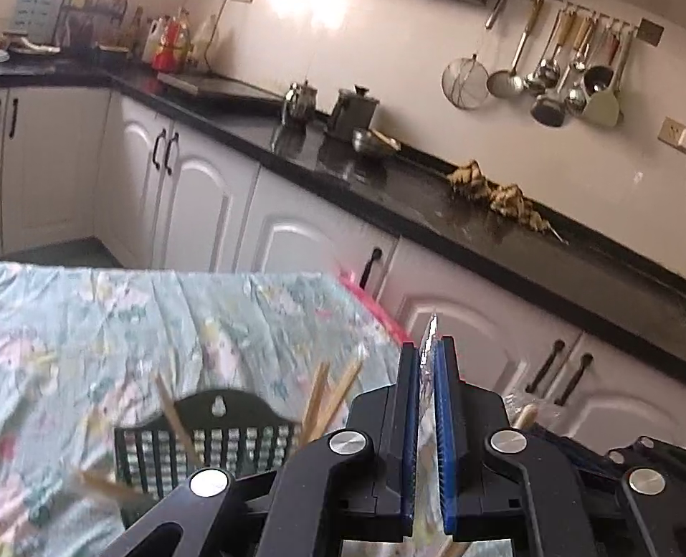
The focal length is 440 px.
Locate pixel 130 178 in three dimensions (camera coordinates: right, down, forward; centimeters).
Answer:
(-73.2, -32.1, 134.7)

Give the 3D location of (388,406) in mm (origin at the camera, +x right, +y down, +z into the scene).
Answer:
(10, 28, 95)

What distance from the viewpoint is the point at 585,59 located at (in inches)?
39.04

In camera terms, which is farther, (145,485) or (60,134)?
(60,134)

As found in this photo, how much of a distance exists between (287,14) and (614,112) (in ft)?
4.156

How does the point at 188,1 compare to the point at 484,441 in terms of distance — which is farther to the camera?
the point at 188,1

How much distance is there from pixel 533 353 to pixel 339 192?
49.1 centimetres

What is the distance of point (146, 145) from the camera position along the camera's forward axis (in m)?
1.261

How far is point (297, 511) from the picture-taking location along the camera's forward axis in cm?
6.5

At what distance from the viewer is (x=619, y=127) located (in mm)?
1006

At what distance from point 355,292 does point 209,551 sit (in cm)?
81.1

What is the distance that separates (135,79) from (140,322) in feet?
3.645

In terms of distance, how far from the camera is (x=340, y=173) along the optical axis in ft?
3.120

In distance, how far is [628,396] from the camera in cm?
66.8

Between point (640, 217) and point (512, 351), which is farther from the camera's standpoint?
point (640, 217)

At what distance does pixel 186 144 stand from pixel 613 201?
4.006ft

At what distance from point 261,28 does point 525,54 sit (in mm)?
1084

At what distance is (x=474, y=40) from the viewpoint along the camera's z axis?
1.173 metres

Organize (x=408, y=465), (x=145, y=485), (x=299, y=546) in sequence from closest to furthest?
(x=299, y=546) → (x=408, y=465) → (x=145, y=485)

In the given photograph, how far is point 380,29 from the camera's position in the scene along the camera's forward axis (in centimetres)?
132.9

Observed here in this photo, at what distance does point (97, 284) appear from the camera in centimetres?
61.8

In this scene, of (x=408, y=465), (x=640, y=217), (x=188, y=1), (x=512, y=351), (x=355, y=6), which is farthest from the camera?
(x=188, y=1)

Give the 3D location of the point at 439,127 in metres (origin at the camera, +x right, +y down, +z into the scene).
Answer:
(0.291, -0.473, 1.302)
